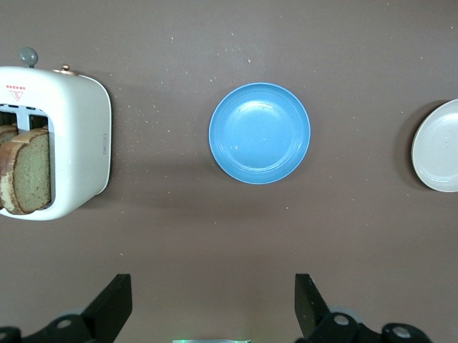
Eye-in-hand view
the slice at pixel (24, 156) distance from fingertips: 0.319 meters
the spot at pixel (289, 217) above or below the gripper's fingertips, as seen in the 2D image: above
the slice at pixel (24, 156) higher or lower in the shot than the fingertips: higher
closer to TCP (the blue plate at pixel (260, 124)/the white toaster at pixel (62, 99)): the white toaster
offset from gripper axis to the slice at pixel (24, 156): left 0.249 meters and up 0.068 meters
